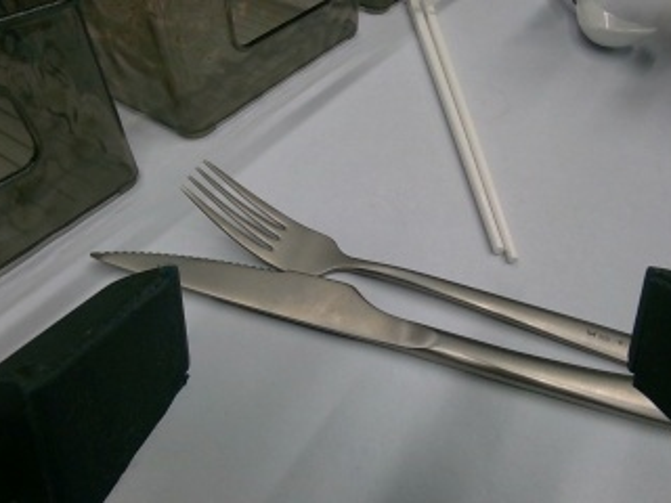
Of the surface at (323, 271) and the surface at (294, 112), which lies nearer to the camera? the surface at (323, 271)
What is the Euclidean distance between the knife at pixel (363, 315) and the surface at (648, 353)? roughly 98 mm
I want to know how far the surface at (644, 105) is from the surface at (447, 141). roughly 133 mm
